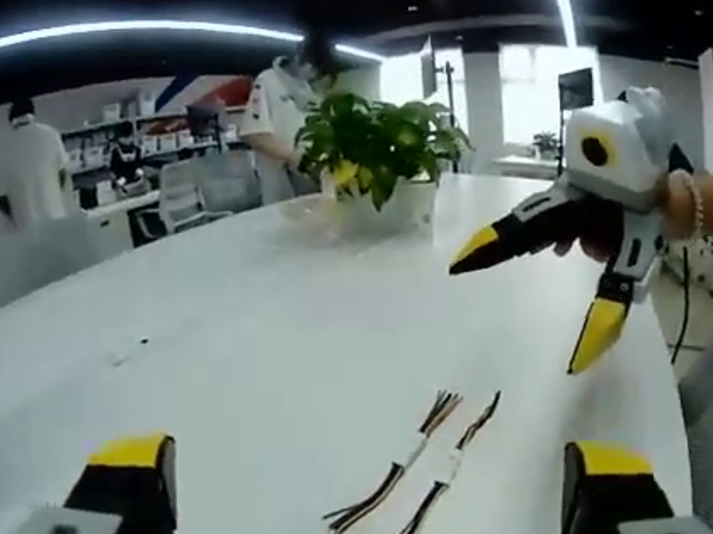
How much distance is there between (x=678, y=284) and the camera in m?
1.967

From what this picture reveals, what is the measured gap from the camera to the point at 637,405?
23.1 cm

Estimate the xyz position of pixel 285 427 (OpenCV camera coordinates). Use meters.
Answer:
(-0.061, 0.133, 0.275)

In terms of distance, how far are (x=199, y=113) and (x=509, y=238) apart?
5066mm

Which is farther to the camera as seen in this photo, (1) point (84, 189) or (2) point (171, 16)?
(1) point (84, 189)

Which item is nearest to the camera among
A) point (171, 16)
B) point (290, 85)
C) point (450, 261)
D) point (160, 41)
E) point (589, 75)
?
point (450, 261)

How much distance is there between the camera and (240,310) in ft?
1.638

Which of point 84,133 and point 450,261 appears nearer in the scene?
point 450,261

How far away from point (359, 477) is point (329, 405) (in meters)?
0.085

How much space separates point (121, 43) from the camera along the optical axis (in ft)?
11.537

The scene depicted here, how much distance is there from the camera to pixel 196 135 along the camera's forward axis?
4.410 m

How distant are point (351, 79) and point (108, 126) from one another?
4294 mm

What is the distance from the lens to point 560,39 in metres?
3.969

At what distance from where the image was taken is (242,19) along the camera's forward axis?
3.881 meters

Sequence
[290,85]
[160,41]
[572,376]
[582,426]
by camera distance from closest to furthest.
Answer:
[582,426] → [572,376] → [290,85] → [160,41]

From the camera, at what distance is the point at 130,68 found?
13.628ft

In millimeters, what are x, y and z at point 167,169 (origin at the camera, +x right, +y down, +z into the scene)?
(-1662, -859, 2765)

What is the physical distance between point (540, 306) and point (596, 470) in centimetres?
40.0

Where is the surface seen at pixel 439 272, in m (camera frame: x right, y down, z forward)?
(0.133, 0.009, 0.566)

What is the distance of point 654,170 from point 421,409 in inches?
10.23

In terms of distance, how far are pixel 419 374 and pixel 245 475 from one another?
18.5 centimetres

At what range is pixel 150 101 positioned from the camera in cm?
468.6

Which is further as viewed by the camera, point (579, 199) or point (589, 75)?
point (589, 75)
